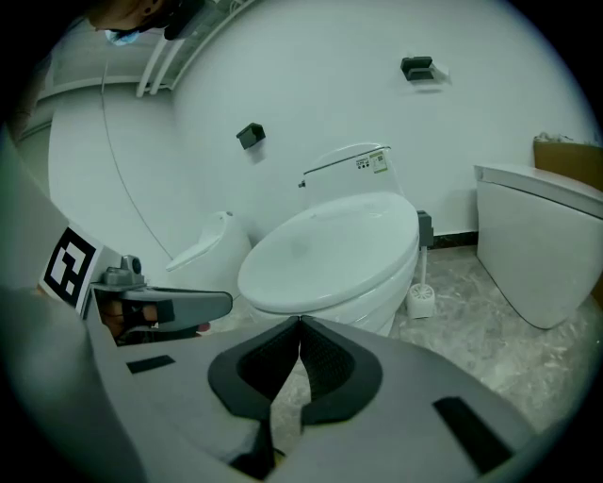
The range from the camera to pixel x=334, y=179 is 53.8cm.
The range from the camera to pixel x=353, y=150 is 47.2cm.
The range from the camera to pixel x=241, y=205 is 122.5cm.
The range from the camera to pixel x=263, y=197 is 109.9cm.
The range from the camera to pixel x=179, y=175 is 125.8cm.
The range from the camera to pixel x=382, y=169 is 43.1cm.
